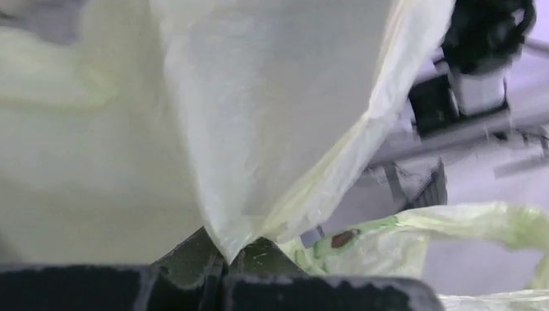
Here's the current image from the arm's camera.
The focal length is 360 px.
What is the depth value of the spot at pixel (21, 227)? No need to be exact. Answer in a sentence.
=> In camera coordinates, the spot at pixel (21, 227) has a depth of 246 mm.
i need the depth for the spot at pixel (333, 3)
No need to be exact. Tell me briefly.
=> The depth of the spot at pixel (333, 3) is 204 mm.
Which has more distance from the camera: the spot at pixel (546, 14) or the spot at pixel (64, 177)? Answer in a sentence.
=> Checking the spot at pixel (64, 177) against the spot at pixel (546, 14), the farther from the camera turns out to be the spot at pixel (546, 14).
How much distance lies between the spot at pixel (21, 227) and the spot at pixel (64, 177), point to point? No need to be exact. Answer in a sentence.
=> The vector from the spot at pixel (21, 227) to the spot at pixel (64, 177) has a length of 55 mm.
